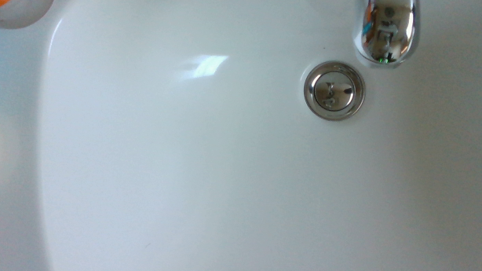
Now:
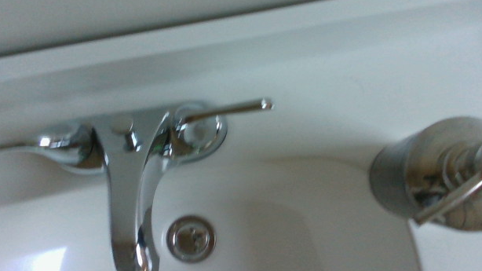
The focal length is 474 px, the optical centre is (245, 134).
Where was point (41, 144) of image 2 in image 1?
out of view
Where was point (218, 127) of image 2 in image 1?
out of view
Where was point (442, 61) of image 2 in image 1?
out of view
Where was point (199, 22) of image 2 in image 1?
out of view
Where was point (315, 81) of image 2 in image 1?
out of view
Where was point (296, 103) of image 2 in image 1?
out of view
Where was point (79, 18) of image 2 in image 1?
out of view
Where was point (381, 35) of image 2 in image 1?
out of view
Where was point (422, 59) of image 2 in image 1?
out of view
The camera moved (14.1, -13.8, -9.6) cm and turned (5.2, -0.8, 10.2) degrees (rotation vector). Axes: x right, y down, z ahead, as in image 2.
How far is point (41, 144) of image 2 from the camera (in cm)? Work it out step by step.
Same point in image 1: out of view, so can't triangulate
Depth by eye ≈ 32.7 cm
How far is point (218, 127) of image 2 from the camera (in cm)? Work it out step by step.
Same point in image 1: out of view, so can't triangulate
Depth by eye ≈ 36.9 cm
